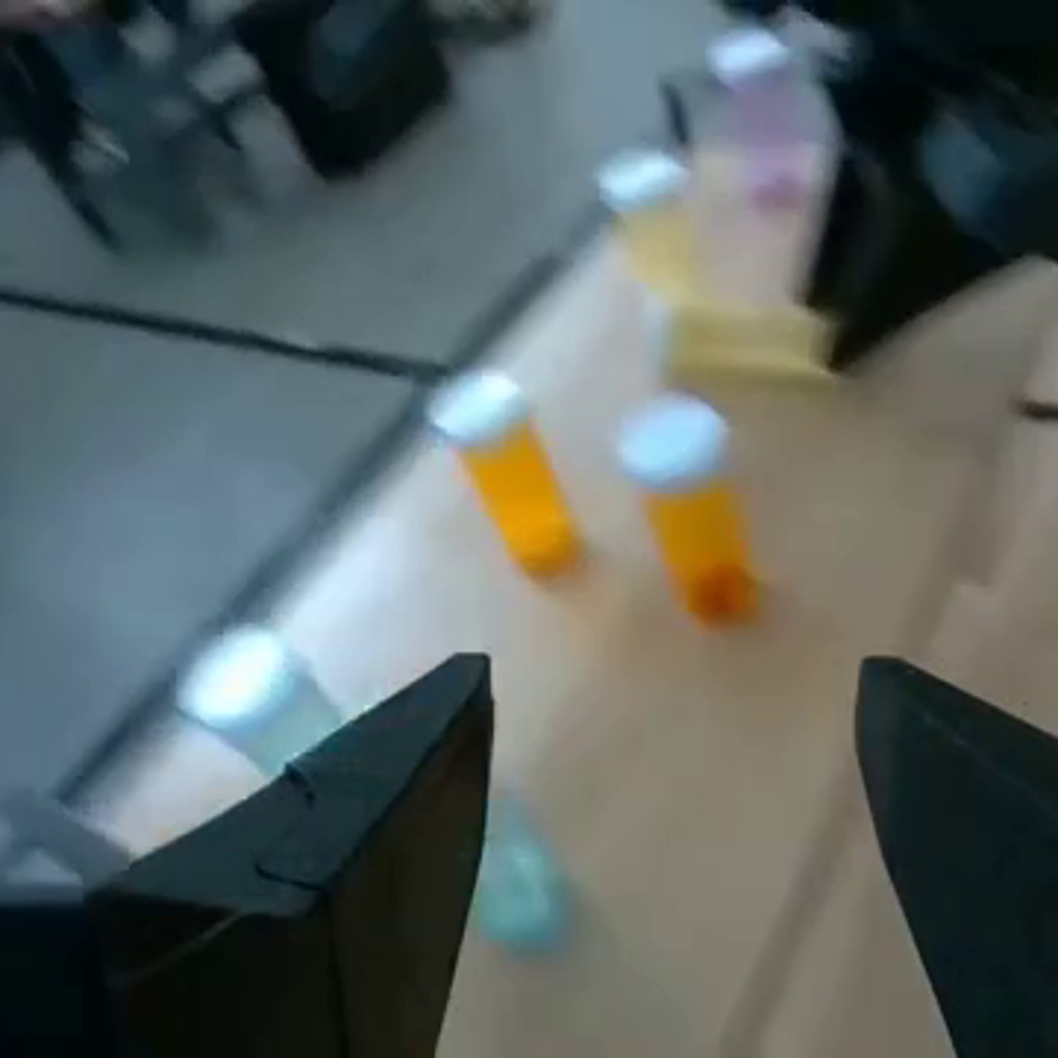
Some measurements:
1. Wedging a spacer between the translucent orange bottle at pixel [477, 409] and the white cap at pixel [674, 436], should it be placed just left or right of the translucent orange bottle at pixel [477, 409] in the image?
right
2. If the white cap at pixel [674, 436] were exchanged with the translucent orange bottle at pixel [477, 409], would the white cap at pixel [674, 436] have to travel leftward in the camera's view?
yes
